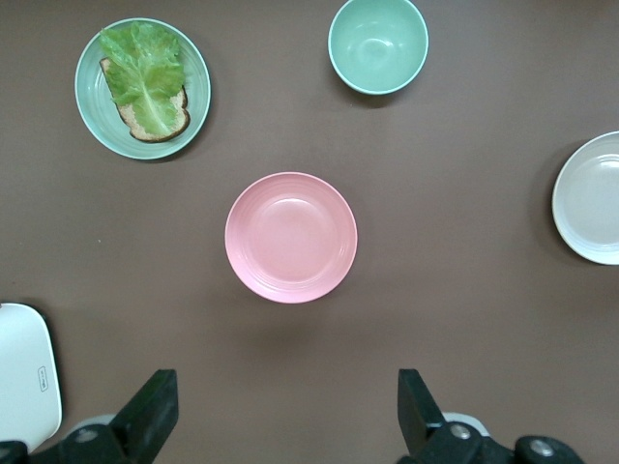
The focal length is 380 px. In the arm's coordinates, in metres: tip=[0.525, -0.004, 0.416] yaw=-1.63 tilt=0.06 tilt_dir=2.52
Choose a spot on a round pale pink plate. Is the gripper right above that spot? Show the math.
Round pale pink plate: pixel (291, 229)
Spot straight below the gripper: (314, 239)
Offset right in the image ≈ -0.035 m
Offset up in the image ≈ 0.016 m
Image right, in the arm's axes = (cos(yaw), sin(yaw)) = (cos(-1.63), sin(-1.63)) = (-0.059, -0.998)
Image up, in the arm's axes = (-sin(yaw), cos(yaw)) = (0.998, -0.059)
Move = offset right * image right + offset up * image up = -0.035 * (-0.059, -0.998) + 0.016 * (0.998, -0.059) = (0.018, 0.034) m
Target = tip + move = (0.525, -0.004) + (0.018, 0.034) = (0.543, 0.030) m
Distance to move = sqrt(0.018^2 + 0.034^2) = 0.038 m
Lined up (within 0.02 m)? 0.038 >= 0.02, so no
